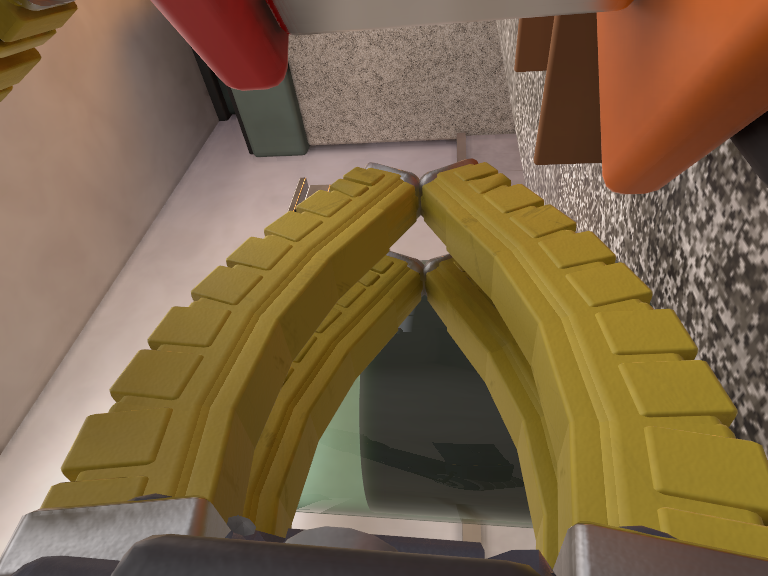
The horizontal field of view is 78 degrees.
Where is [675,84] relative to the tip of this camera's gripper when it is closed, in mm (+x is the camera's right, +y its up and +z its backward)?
(58, 32, 32)

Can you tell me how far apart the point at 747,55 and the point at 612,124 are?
0.226 feet

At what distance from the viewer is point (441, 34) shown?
287.5 centimetres

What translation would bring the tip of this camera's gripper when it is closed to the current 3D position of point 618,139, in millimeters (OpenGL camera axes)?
(63, 31, -7)

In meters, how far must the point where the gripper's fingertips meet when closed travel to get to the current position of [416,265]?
0.01

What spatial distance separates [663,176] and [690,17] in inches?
2.06

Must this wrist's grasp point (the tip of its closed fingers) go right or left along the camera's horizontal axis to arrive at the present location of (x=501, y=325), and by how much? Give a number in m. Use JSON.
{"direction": "right", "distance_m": 0.019}

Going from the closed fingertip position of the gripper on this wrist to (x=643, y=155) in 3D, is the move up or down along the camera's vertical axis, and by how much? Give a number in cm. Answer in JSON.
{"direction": "up", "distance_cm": 2.2}

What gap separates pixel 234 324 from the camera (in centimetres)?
8.9

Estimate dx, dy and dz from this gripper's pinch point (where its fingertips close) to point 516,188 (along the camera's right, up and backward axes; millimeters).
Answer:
(20, 7, 30)

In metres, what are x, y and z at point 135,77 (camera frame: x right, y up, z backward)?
(-1.559, 1.320, -2.968)

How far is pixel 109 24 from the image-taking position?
107.96 inches

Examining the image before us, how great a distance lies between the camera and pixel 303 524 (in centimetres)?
175.2

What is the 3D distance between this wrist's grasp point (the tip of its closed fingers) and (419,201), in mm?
16

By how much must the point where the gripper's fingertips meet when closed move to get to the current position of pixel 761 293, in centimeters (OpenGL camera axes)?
(13.6, -1.9, -4.0)

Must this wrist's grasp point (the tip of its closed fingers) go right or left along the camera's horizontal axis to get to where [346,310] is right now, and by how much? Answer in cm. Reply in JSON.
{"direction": "left", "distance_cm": 2.3}

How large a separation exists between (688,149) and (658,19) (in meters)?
0.03

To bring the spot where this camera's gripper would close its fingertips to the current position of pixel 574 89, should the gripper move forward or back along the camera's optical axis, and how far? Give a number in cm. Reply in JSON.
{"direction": "forward", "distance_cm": 13.5}

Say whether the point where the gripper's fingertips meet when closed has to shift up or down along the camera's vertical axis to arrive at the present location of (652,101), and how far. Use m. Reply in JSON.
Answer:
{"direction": "up", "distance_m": 0.033}

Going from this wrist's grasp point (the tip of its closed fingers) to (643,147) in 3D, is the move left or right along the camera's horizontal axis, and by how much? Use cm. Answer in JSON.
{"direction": "right", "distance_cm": 6.2}
